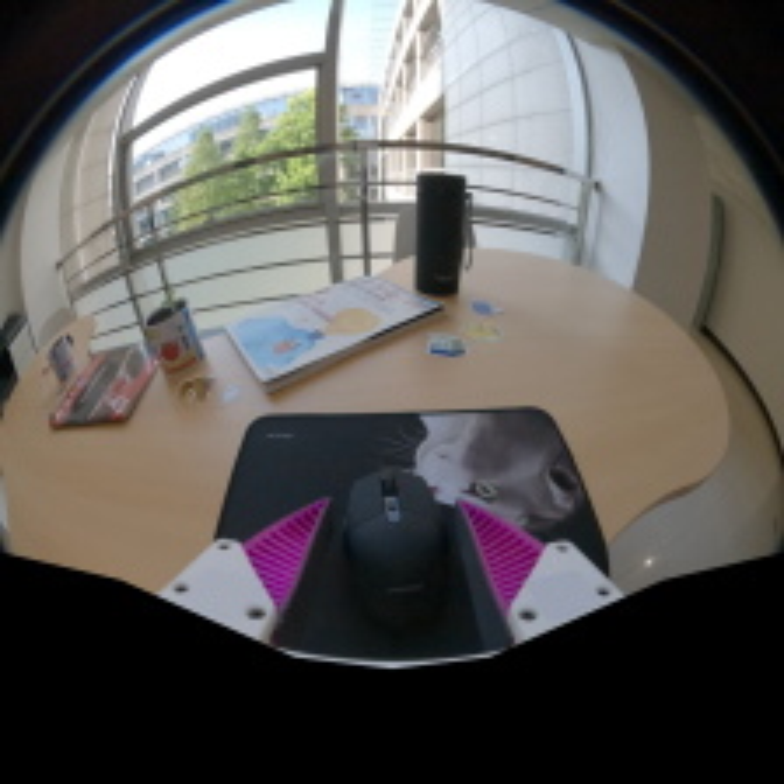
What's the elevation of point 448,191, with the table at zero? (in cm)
It's 17.9 centimeters up.
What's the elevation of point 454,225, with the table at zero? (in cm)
Its height is 12.3 centimeters.
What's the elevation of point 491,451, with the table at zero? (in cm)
Its height is 0.0 centimeters.
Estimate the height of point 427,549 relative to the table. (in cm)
Its height is 4.2 centimeters.
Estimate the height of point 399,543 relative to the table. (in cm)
Its height is 4.5 centimeters.
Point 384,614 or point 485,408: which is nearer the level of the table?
It's point 485,408.
